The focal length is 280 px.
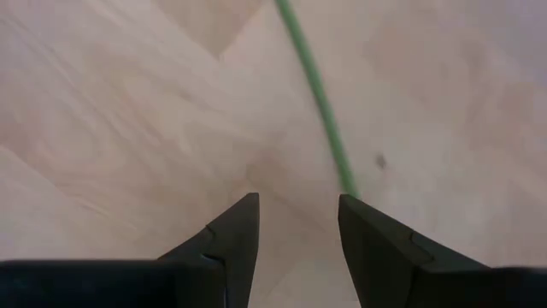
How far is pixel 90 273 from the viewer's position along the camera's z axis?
3.4 cm

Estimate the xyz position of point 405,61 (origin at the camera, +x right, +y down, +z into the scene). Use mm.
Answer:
(67, -49, 141)

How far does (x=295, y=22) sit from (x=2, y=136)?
0.480 ft

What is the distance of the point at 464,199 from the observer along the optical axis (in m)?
0.143

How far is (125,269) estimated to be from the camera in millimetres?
34

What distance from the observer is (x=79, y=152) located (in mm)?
128

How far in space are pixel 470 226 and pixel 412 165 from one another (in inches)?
1.76

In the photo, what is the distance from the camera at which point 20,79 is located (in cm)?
12.6

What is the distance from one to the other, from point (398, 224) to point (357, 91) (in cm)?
8.1

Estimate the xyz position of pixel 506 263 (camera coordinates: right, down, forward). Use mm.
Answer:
(122, 56, 143)

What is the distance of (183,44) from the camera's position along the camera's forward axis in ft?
0.429

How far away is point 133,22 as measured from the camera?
0.424 feet

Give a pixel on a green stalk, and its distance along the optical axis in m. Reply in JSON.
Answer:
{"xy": [318, 98], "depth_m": 0.138}

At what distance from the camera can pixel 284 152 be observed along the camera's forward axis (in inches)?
5.42

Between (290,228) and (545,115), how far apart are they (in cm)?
14.8
